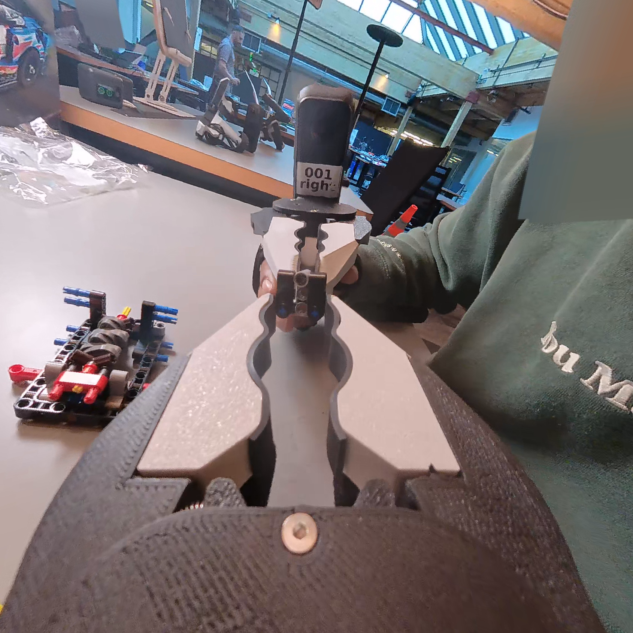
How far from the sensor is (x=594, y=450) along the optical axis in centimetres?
19.0

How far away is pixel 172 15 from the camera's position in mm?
917

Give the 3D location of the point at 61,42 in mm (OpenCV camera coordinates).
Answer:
(-2245, -2401, 2622)

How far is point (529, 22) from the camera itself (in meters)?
4.084

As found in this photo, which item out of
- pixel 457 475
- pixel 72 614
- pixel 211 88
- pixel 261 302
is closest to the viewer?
pixel 72 614

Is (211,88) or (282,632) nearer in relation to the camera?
(282,632)

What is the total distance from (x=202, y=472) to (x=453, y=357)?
0.304m

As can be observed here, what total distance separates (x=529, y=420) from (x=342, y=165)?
0.249 metres

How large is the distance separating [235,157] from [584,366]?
717 millimetres

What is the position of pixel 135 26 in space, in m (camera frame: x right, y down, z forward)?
(-2.462, -3.927, 4.100)

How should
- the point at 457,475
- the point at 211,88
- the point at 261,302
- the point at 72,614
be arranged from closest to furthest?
1. the point at 72,614
2. the point at 457,475
3. the point at 261,302
4. the point at 211,88

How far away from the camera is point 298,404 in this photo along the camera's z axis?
23.8cm

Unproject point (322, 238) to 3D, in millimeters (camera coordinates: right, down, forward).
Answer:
(4, -55, 217)

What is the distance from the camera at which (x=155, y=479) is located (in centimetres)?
5.9

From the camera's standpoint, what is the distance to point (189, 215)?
48.2cm

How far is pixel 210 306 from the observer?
30.2 centimetres

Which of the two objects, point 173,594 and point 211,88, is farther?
point 211,88

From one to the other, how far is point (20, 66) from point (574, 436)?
0.775 meters

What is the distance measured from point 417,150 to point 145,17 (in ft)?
18.270

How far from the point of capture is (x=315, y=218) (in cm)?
24.9

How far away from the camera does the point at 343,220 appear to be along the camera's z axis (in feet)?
0.824

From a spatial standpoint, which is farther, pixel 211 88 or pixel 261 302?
pixel 211 88

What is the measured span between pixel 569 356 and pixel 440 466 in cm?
21.5
